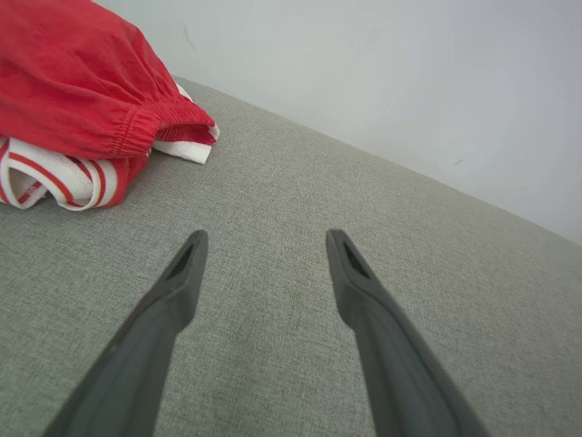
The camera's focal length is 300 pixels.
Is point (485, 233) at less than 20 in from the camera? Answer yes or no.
yes
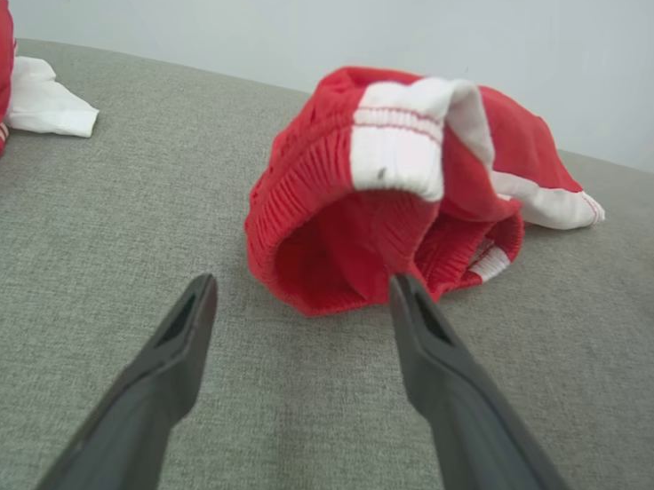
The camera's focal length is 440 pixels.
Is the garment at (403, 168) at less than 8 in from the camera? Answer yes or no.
yes
